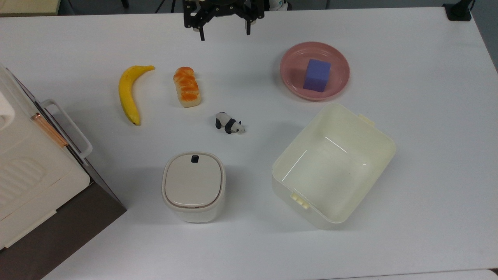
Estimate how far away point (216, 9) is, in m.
0.608
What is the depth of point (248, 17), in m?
0.651
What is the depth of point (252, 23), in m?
0.678
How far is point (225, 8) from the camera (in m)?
0.622
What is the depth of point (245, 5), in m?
0.650
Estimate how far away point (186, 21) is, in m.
0.633
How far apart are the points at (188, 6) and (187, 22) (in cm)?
4.0
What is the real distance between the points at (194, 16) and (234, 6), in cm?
8.8
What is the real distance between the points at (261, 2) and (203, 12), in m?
0.107
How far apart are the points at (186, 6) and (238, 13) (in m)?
0.093
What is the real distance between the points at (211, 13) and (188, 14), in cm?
4.1
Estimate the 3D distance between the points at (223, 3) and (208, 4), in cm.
4.5
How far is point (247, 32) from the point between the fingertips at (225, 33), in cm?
4.6
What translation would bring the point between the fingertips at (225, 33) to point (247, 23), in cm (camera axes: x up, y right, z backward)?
1.0, 4.5, 3.0
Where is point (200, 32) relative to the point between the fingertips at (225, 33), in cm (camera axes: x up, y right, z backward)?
-0.7, -4.4, 3.3
